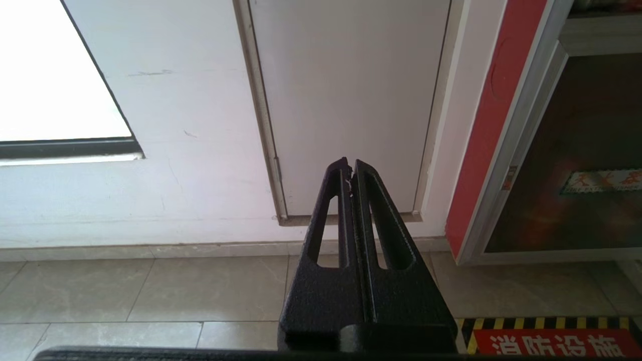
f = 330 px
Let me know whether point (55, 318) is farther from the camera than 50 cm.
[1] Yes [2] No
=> 1
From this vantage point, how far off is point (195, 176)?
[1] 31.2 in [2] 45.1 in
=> 2
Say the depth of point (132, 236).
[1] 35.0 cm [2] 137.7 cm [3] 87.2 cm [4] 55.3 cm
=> 2
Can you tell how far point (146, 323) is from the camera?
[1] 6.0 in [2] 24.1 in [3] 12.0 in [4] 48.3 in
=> 4
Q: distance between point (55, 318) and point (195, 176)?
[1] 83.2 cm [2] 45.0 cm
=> 1
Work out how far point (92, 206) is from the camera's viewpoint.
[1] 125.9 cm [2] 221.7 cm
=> 1
